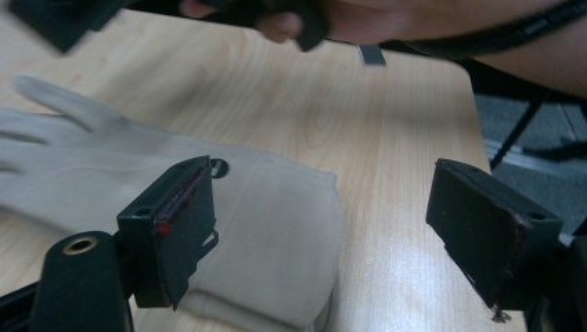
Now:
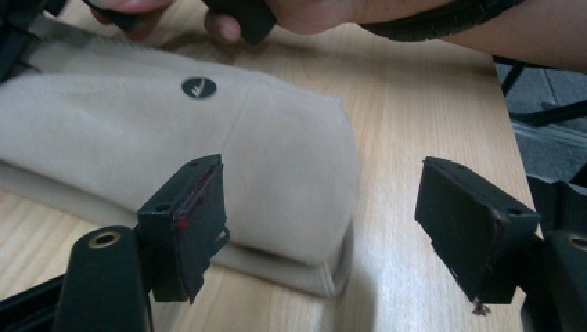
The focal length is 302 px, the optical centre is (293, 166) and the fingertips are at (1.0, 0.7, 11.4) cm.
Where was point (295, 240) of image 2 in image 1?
[281, 303]
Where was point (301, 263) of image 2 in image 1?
[287, 324]
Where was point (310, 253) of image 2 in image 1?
[296, 317]
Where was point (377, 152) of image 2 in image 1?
[367, 217]
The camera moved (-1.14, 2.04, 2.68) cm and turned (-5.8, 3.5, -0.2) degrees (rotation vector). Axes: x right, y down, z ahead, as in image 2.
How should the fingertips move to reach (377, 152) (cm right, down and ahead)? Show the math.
In image 1: (367, 217)
Lens distortion: small
Without the rotation = (367, 217) rotated by (5.8, -3.5, 0.2) degrees = (347, 186)
Disparity in y = 186 - 152 = 34 px
Pixels from centre = 186 - 166 = 20 px
Depth = (focal length * move down - pixels from centre * move ahead) / disparity = (302 * 2.04 - 20 * 2.68) / 34 = (616.08 - 53.6) / 34 = 562.48 / 34 = 16.5 cm
Right of the camera = (x - centre x) * depth / focal length = (377 - 293) * 16.5 / 302 = 4.6 cm
Down from the camera = (y - centre y) * depth / focal length = (152 - 166) * 16.5 / 302 = -0.8 cm
Offset = (right, down, depth) - fingertips = (4.6, -0.8, 16.5) - (1.0, 0.7, 11.4) = (3.6, -1.5, 5.1) cm
Between the fingers? no
